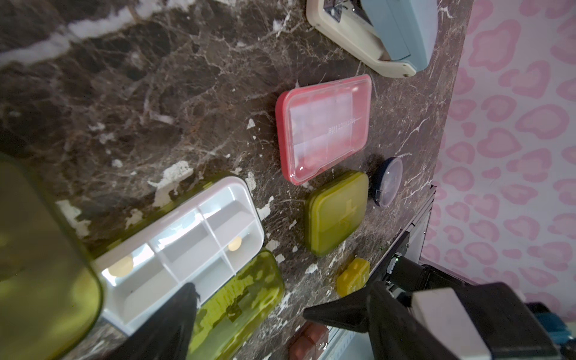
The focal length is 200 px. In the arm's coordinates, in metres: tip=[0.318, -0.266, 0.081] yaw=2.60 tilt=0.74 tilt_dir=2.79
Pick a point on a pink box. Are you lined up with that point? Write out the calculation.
Pink box: pixel (324, 128)
Spot straight below the gripper: (230, 243)
Offset right in the picture ≈ 0.084 m
Offset up in the picture ≈ 0.062 m
Picture right, in the arm's axes = (cos(yaw), sin(yaw)) = (cos(2.60), sin(2.60)) = (-0.857, 0.516)
Picture up, in the arm's axes = (-sin(yaw), cos(yaw)) = (-0.516, -0.857)
Move = offset right × picture right + offset up × picture up = 0.084 × (-0.857, 0.516) + 0.062 × (-0.516, -0.857) = (-0.104, -0.010) m
Target = tip + move = (0.318, -0.266) + (-0.104, -0.010) = (0.214, -0.276) m
Distance to move = √((-0.104)² + (-0.010)²) = 0.104 m
Lined up (within 0.02 m)? 0.104 ≥ 0.02, so no
